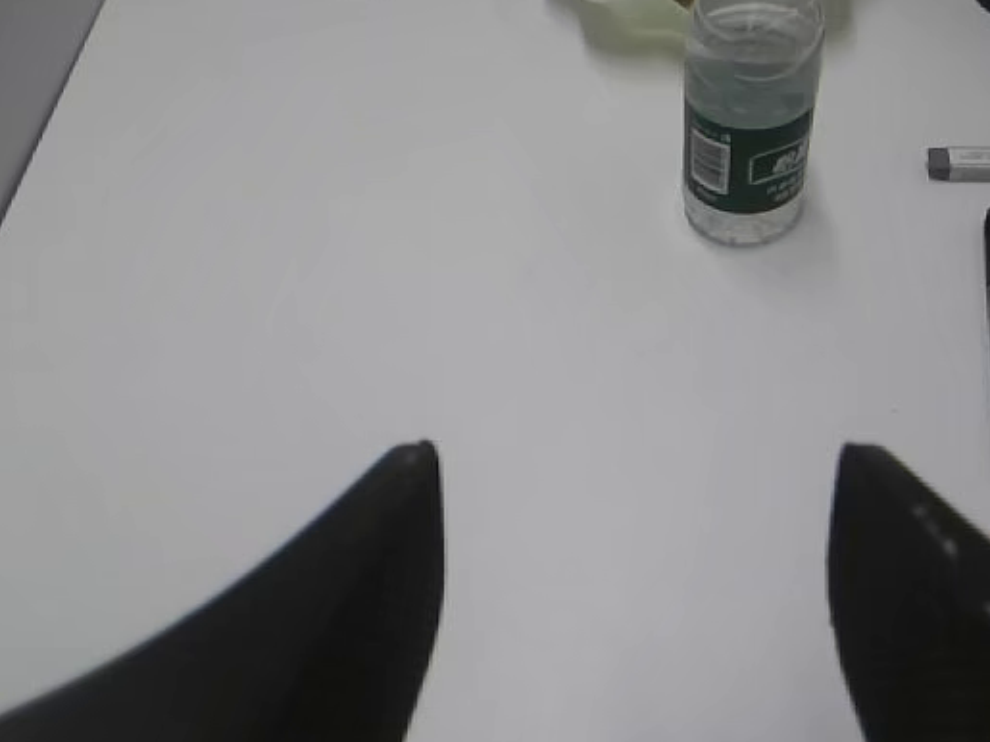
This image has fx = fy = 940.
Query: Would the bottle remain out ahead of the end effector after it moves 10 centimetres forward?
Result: yes
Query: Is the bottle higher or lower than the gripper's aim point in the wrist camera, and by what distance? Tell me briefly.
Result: Just 3.0 centimetres up.
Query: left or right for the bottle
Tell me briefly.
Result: Right for the bottle.
